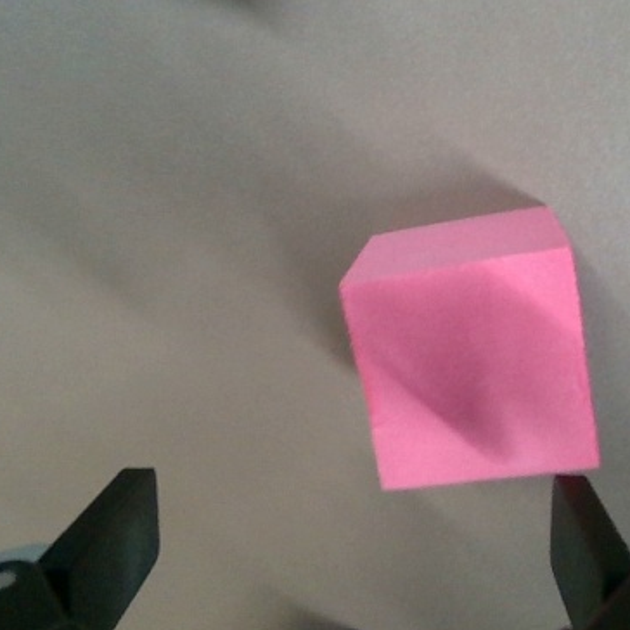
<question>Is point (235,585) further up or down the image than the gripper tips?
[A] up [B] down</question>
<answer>[B]</answer>
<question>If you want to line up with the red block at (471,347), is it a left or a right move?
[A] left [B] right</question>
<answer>[B]</answer>
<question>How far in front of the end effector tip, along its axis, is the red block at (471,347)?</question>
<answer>0.010 m</answer>
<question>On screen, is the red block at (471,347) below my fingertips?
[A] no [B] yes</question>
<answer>[A]</answer>
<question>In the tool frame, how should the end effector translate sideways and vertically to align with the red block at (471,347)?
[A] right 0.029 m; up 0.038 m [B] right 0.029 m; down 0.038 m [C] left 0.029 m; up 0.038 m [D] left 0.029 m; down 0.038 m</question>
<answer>[A]</answer>
